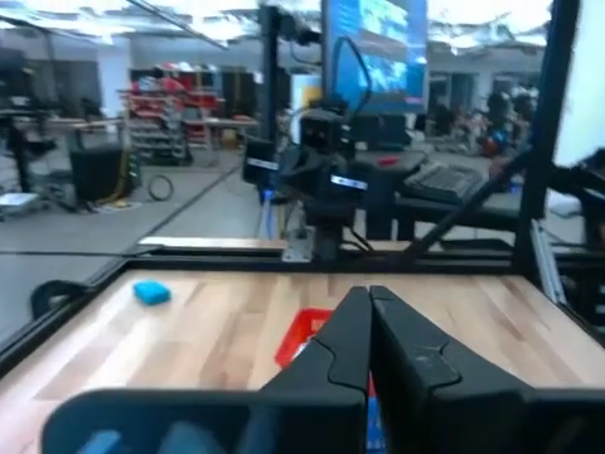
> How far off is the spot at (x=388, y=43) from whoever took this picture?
Approximately 1207 mm
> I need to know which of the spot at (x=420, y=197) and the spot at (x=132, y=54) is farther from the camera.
The spot at (x=132, y=54)
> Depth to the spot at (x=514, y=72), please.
Approximately 4433 mm
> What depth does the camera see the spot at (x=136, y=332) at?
Approximately 555 mm
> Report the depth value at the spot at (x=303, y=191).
Approximately 533 mm
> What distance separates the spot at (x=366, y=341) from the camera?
Approximately 72 mm
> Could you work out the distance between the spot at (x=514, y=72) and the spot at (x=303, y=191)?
Approximately 4882 mm
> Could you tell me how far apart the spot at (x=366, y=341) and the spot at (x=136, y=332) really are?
Approximately 547 mm
